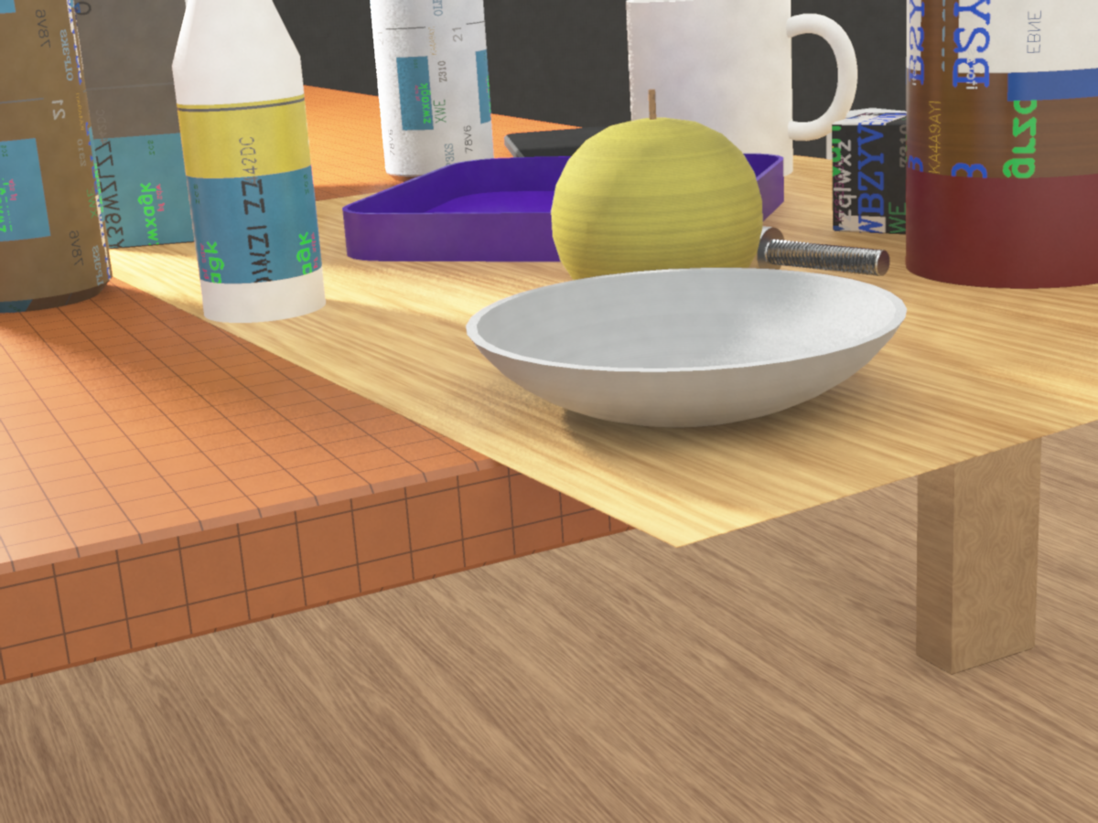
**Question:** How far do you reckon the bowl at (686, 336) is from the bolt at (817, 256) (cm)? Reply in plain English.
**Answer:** About 11.6 centimetres apart.

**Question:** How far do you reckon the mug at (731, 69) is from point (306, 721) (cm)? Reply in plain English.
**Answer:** About 152.8 centimetres apart.

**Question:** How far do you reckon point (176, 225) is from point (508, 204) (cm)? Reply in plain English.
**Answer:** About 16.7 centimetres apart.

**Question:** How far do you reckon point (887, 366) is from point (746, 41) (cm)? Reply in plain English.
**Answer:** About 38.8 centimetres apart.

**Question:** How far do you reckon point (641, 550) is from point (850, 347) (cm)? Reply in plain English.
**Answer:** About 229.3 centimetres apart.

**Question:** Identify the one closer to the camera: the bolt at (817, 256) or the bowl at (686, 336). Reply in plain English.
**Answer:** The bowl is closer to the camera.

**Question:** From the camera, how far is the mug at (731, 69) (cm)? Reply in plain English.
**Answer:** About 81.1 centimetres from the camera.

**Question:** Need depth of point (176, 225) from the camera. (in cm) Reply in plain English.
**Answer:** Close to 75.2 centimetres.

